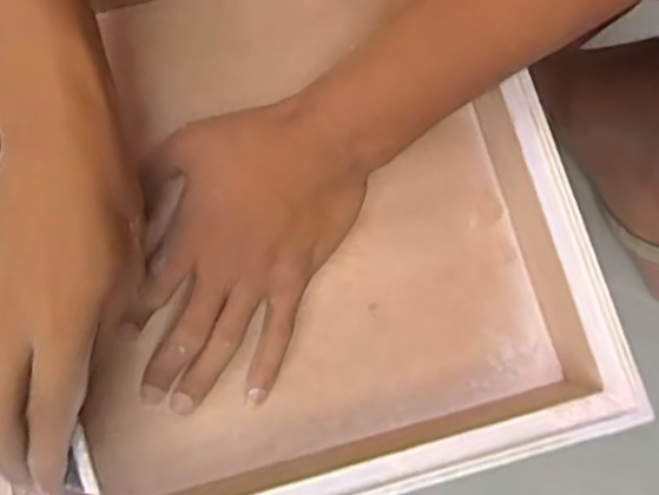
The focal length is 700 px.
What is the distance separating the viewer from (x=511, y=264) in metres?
0.427

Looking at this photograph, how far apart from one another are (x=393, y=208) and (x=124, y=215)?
166 millimetres

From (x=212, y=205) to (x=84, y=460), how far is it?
0.442ft

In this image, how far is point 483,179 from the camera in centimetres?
43.0

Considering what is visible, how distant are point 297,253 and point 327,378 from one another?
0.241ft

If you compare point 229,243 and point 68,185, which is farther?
point 229,243

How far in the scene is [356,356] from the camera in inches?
16.28

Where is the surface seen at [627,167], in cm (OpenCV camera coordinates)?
(24.3, -7.0, 60.0)

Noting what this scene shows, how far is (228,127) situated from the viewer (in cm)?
37.5

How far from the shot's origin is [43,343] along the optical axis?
293 mm

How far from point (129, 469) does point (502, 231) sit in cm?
24.8

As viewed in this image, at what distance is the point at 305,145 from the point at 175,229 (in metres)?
0.083

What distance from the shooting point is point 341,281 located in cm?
41.3

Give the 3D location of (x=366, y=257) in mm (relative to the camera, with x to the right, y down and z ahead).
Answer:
(19, 3, 416)

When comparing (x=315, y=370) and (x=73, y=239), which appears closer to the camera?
(x=73, y=239)

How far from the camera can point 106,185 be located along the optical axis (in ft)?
1.001

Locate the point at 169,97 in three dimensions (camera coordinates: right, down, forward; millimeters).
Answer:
(-100, -93, 415)

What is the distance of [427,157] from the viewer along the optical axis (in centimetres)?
42.2

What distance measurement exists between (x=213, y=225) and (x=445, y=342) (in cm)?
14.9

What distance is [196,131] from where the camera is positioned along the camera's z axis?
0.377 m
